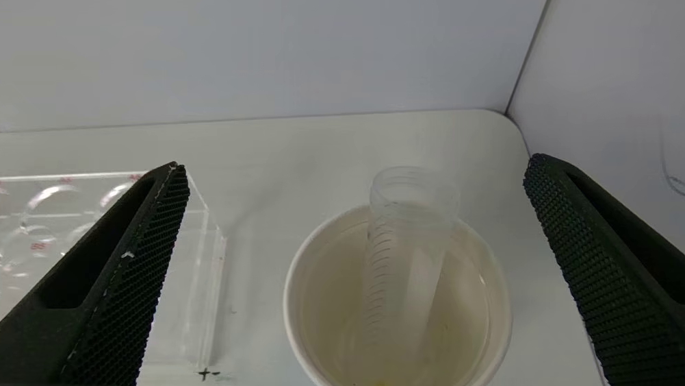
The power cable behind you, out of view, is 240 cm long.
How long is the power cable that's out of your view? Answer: 240 cm
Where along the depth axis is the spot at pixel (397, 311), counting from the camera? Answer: 17 cm
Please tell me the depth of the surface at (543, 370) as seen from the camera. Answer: 23 cm
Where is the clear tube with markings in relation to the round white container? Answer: The clear tube is standing inside the round white container.
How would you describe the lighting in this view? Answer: Soft and fairly even
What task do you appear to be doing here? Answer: Handling a clear tube
